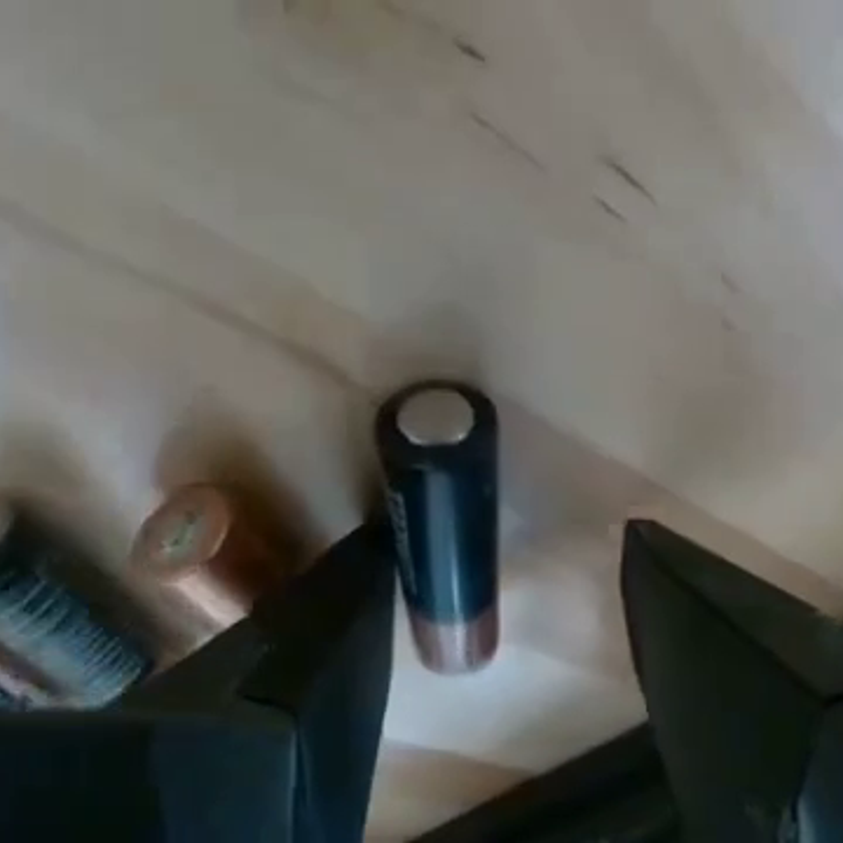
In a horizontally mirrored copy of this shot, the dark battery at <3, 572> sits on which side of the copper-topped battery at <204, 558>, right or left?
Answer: right
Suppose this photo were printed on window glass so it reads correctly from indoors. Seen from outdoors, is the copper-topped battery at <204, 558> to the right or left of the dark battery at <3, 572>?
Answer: left
